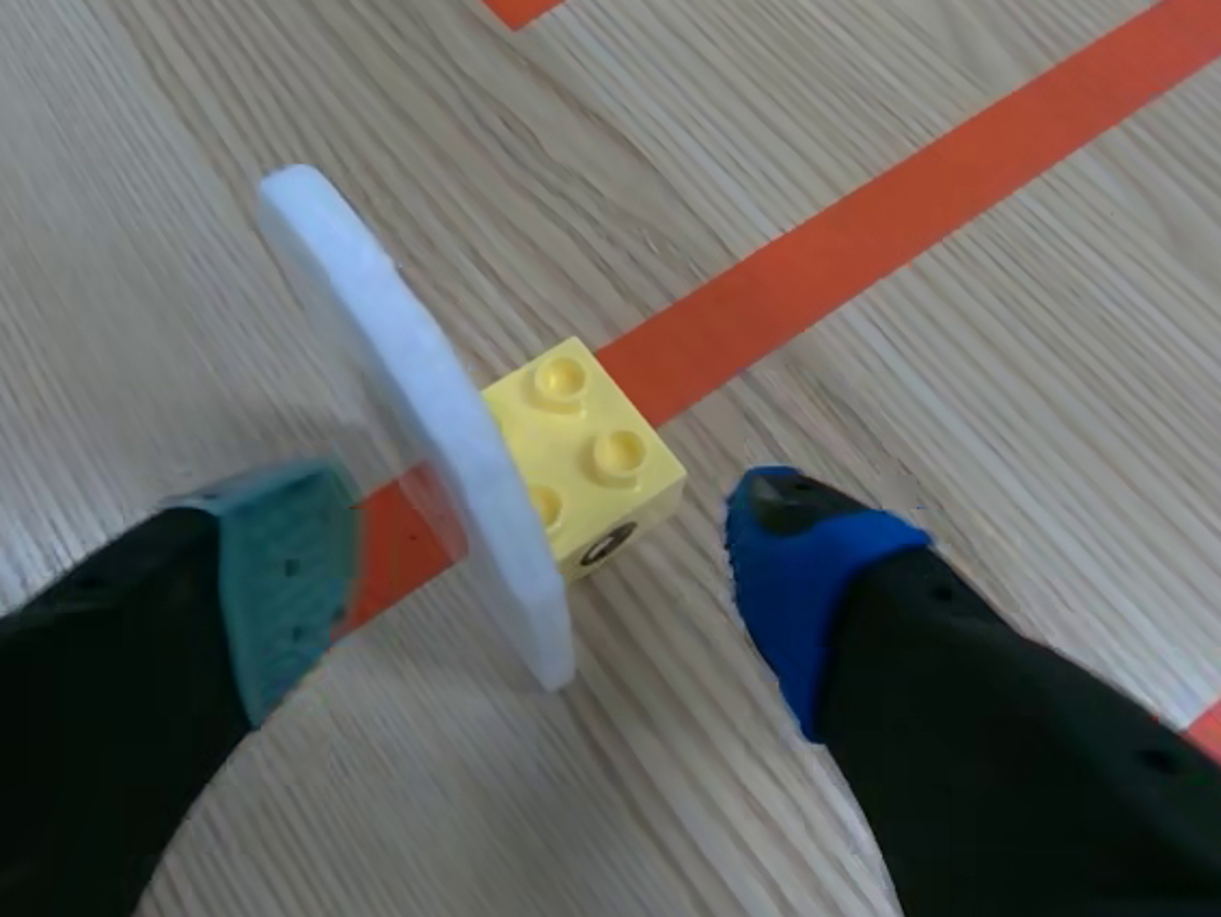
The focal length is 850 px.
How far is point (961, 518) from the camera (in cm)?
15.2
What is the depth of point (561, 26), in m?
0.196
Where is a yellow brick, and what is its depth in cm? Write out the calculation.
Pixel: (587, 464)
Edge pixels: (520, 367), (634, 537)
Size in the image = sqrt((634 - 520)^2 + (537 - 367)^2) = 205 px
Physical size ≈ 3.4 cm
Distance = focal length * physical size / size in the image = 850 * 3.4 / 205 = 14.1 cm
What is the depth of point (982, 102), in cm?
18.8
